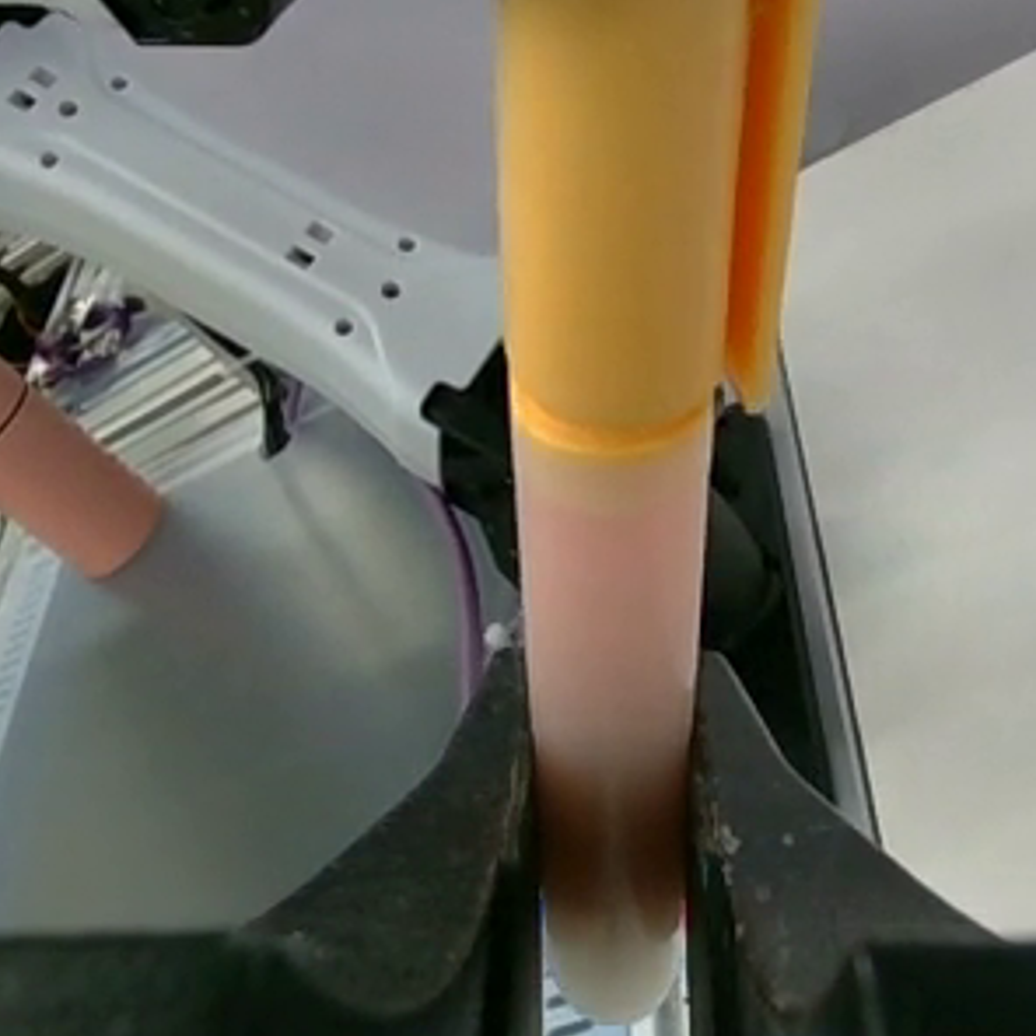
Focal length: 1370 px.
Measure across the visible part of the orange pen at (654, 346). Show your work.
True span ≈ 1.8 cm
Edge pixels: (509, 346), (775, 346)
Span in pixels = 775 - 509 = 266 px
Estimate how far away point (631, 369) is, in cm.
8.5
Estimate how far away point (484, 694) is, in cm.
13.1
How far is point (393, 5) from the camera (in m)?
0.658
